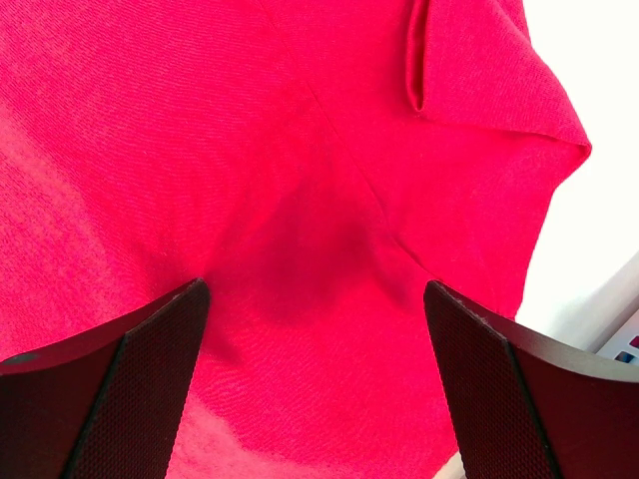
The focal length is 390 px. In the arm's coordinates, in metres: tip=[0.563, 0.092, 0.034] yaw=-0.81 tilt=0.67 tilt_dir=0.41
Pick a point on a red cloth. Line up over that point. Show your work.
Red cloth: at (245, 145)
Going straight down, the gripper lands at: (308, 278)
Error right in the image ≈ -0.023 m
Error up in the image ≈ 0.052 m
Image right, in the arm's axes = (cos(yaw), sin(yaw)) = (cos(-0.81), sin(-0.81)) = (0.689, -0.724)
Image up, in the arm's axes = (-sin(yaw), cos(yaw)) = (0.724, 0.689)
Move = error right × image right + error up × image up = -0.023 × (0.689, -0.724) + 0.052 × (0.724, 0.689) = (0.022, 0.052) m
New position = tip + move = (0.563, 0.092) + (0.022, 0.052) = (0.585, 0.144) m
Length of the move = √(0.022² + 0.052²) = 0.056 m
Lined up to begin with (within 0.02 m)? 0.056 ≥ 0.02, so no
